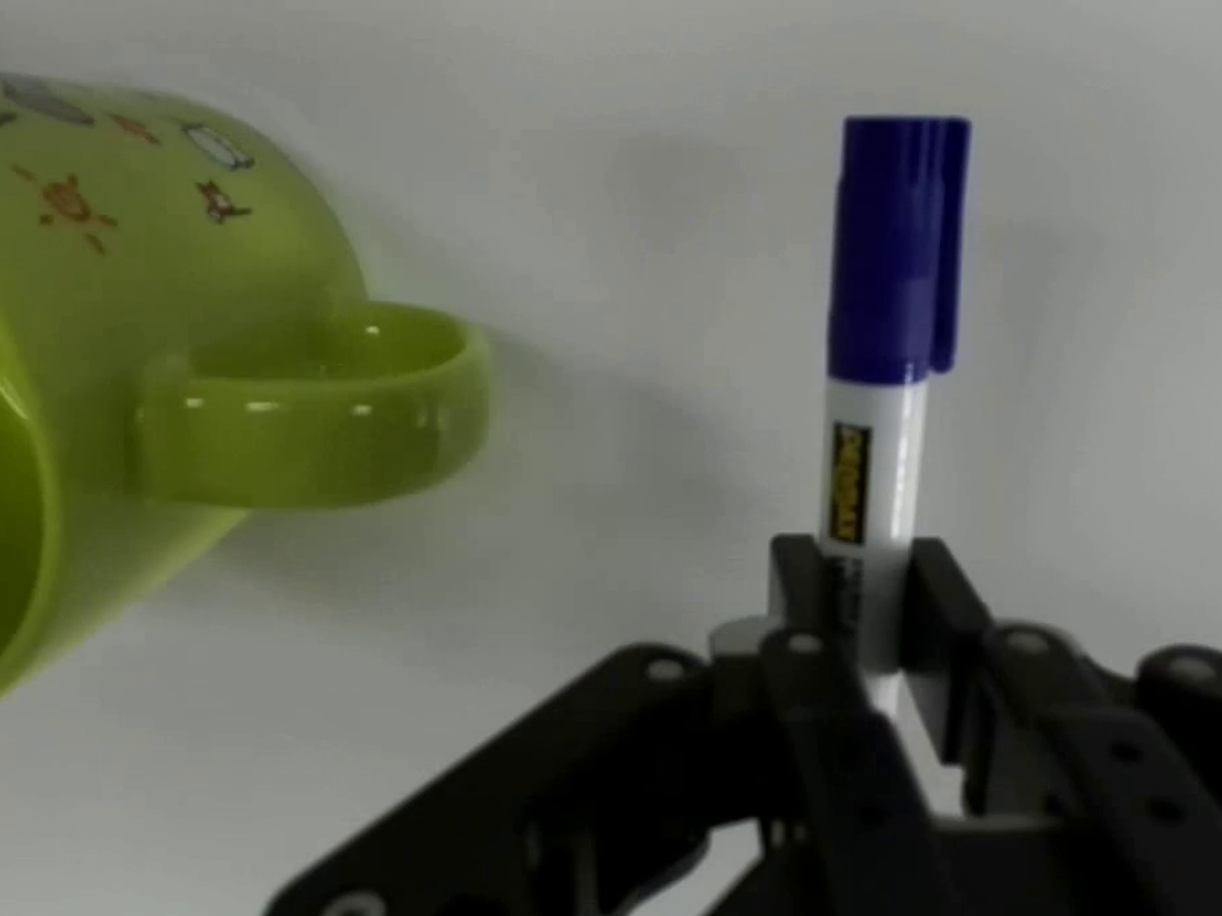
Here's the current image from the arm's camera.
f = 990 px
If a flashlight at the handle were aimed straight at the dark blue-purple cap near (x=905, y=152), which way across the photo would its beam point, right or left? Right
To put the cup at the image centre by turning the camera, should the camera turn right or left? Left
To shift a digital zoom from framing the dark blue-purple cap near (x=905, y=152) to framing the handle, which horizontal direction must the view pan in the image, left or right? Left
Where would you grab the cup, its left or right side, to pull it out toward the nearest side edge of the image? Left
